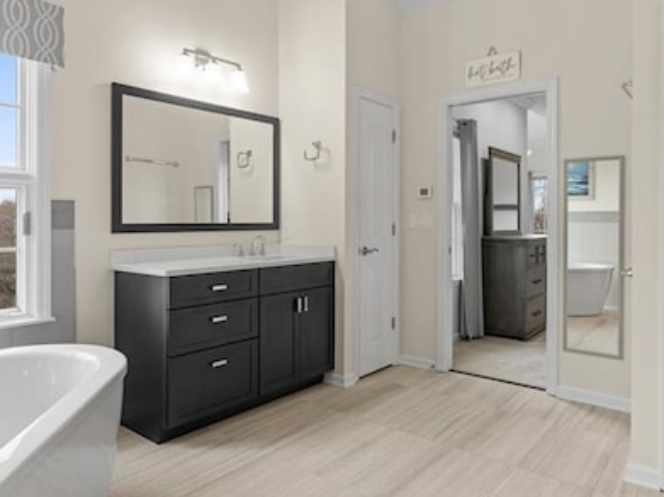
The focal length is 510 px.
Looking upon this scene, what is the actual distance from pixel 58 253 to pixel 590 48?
11.2 feet

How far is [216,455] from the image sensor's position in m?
2.58

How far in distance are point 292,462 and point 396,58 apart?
3.08 meters

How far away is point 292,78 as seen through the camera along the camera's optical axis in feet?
12.3

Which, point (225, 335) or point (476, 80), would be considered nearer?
point (225, 335)

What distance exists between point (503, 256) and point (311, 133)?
235 cm

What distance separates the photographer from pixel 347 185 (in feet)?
11.6

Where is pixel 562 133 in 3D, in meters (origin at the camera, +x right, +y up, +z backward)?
(1.53, 0.77, -3.38)

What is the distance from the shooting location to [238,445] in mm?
2694

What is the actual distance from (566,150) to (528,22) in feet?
3.11

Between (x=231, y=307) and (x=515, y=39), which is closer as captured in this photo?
(x=231, y=307)

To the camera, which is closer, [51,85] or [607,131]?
[51,85]

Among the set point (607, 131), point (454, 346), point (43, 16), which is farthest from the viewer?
point (454, 346)

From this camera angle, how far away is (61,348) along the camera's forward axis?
2196 mm

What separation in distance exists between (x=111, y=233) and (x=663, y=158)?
2.80 meters

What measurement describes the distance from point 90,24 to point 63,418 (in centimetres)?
219

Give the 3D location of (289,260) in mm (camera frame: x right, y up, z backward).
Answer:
(-274, -70, -3318)

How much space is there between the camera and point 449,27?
385 cm

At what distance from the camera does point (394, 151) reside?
4.06 meters

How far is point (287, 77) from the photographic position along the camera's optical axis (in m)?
3.79

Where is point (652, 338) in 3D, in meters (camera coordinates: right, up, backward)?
(1.43, -0.39, -2.33)

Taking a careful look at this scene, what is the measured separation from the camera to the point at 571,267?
11.1 feet

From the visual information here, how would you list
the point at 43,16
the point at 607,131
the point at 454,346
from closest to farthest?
the point at 43,16 < the point at 607,131 < the point at 454,346
